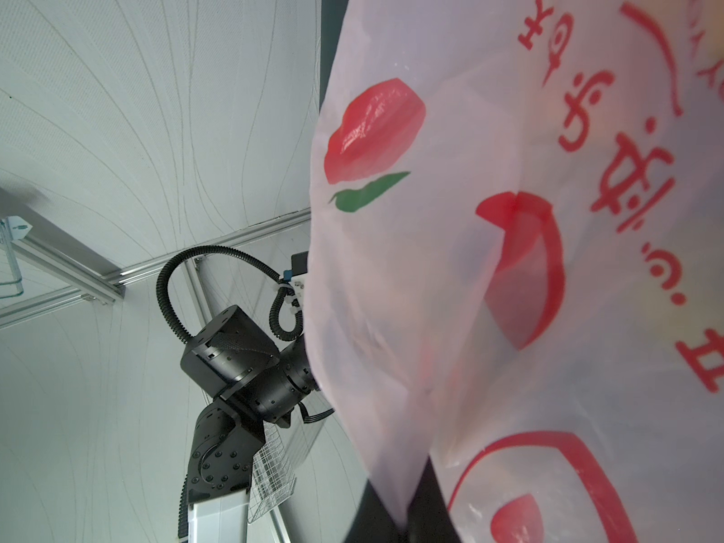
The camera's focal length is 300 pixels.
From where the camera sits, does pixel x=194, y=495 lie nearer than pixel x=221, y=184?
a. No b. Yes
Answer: b
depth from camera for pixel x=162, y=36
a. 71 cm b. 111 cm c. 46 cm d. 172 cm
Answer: c
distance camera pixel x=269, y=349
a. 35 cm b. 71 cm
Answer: a
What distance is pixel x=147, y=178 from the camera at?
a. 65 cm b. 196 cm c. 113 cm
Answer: a
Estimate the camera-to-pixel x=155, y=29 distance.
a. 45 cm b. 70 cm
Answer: a
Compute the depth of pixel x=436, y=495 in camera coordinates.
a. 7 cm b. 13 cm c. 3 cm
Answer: a
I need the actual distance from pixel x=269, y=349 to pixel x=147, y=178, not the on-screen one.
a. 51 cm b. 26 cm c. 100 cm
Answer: a
